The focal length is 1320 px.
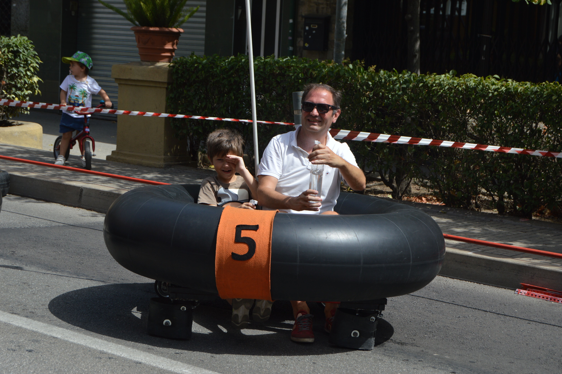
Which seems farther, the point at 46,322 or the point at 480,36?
the point at 480,36

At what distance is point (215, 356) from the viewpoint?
23.1 feet

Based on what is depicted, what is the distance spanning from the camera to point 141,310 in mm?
8385

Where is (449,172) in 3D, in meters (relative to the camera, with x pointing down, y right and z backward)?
(-0.16, 1.89, -14.77)

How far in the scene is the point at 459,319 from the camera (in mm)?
8757

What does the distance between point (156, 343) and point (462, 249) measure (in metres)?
4.37

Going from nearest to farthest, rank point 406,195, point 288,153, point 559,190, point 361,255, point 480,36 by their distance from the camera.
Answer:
point 361,255 → point 288,153 → point 559,190 → point 406,195 → point 480,36

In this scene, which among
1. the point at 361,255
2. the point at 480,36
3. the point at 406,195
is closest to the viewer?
the point at 361,255

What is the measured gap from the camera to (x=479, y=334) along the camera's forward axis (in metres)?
8.17

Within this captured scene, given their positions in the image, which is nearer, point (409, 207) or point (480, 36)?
point (409, 207)

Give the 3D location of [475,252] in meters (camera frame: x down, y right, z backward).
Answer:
(0.54, 1.60, -10.89)

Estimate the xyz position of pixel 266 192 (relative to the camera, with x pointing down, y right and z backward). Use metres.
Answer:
(0.03, -0.09, -7.99)

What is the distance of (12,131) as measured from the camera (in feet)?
74.7

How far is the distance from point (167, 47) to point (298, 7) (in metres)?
7.75

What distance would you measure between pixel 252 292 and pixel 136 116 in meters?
13.0

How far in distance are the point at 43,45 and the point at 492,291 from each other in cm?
2487

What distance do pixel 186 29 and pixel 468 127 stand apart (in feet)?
53.0

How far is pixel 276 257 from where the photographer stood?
261 inches

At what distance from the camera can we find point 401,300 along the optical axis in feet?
31.2

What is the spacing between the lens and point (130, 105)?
1989 centimetres

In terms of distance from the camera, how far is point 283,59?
56.6 feet

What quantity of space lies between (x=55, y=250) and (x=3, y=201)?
420 cm
